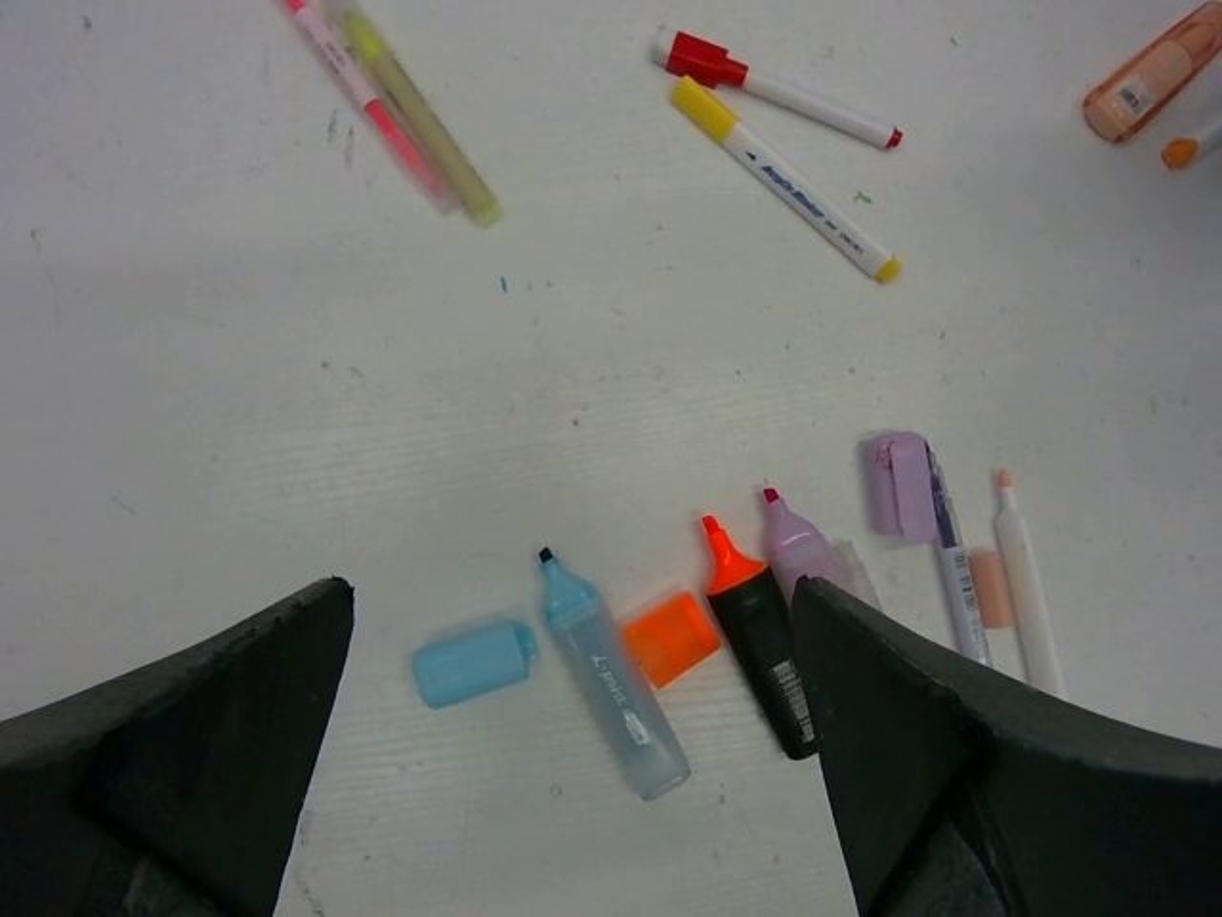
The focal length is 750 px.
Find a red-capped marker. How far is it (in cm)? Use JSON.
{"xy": [680, 52], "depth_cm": 30.9}
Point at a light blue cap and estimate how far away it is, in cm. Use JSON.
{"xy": [482, 660], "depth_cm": 27.2}
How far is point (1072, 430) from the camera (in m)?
0.320
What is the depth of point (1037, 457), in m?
0.317
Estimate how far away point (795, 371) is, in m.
0.311
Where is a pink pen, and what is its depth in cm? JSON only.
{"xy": [799, 553], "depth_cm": 29.0}
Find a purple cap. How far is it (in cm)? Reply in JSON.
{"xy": [898, 457], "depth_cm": 29.4}
